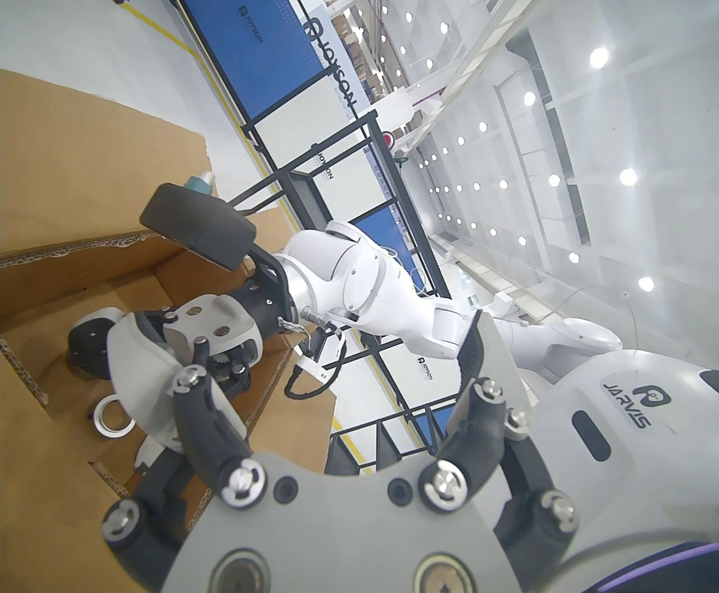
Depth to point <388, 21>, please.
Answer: 187.5 inches
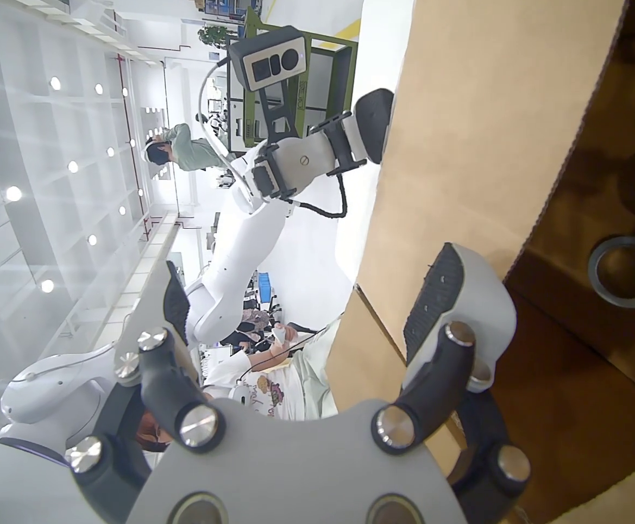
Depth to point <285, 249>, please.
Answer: 147.8 inches
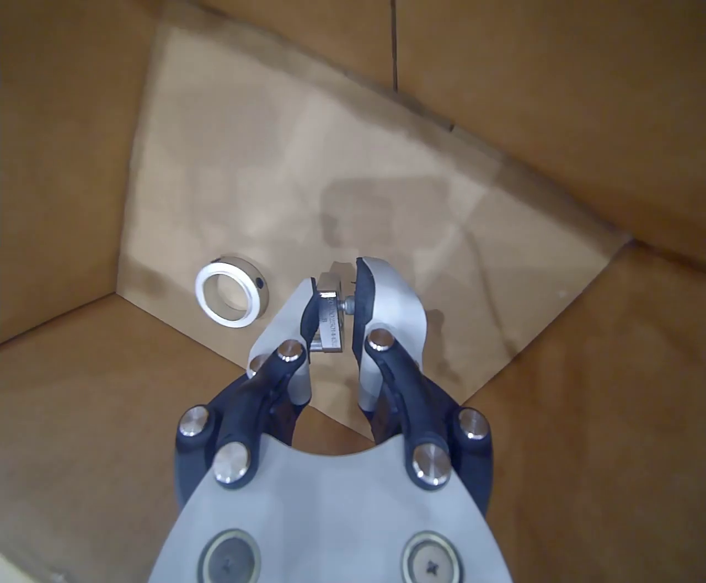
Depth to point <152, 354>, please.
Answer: 7.6 inches
